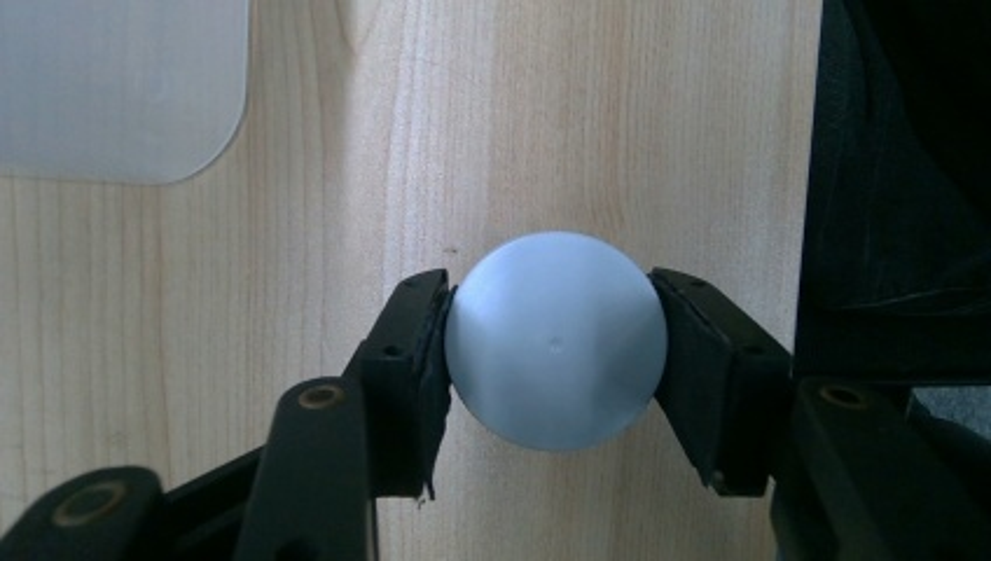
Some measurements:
the white ball at pixel 555,337 width, estimated: 37 mm
